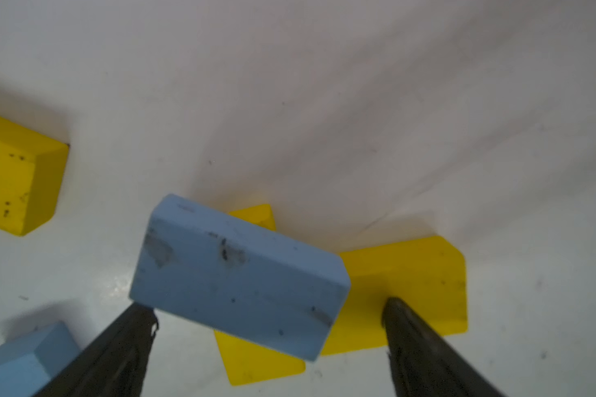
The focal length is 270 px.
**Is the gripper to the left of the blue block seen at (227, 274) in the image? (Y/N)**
N.

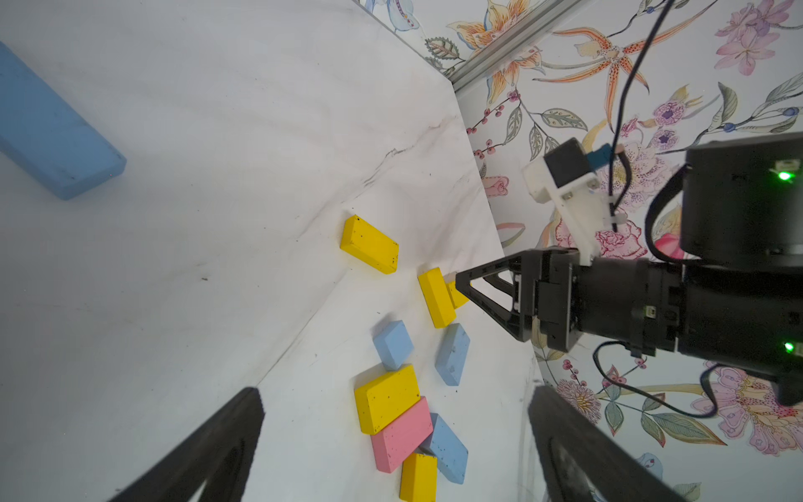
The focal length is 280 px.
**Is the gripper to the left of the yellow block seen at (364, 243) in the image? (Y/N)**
N.

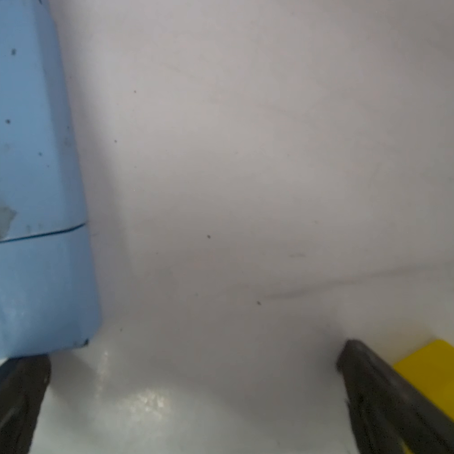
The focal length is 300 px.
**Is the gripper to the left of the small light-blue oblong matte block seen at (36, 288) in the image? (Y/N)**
N.

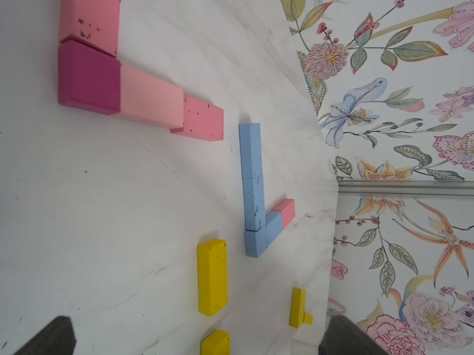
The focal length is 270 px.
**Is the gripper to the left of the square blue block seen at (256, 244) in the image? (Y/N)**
Y.

